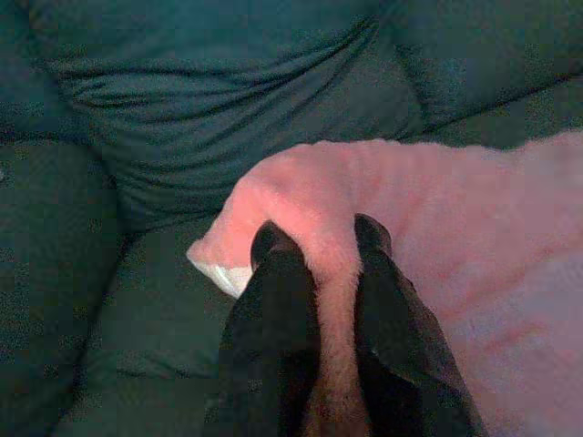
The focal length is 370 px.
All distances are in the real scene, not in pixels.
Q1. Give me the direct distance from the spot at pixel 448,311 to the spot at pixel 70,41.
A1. Looks like 552 millimetres.

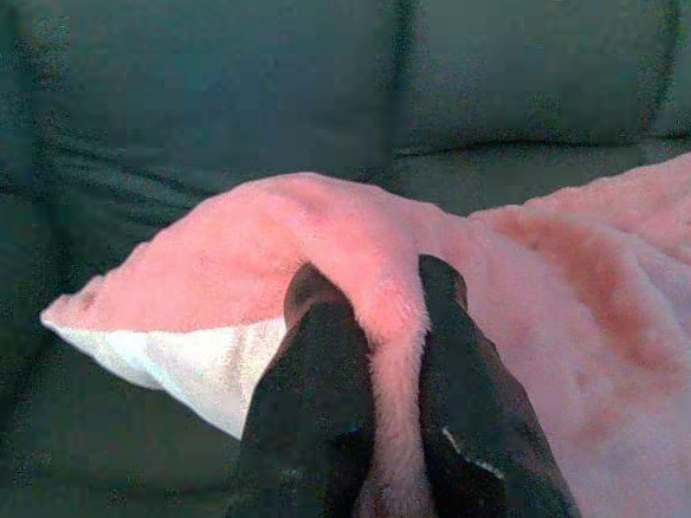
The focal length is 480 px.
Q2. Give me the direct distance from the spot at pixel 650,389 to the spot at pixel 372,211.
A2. Looks like 76 millimetres.

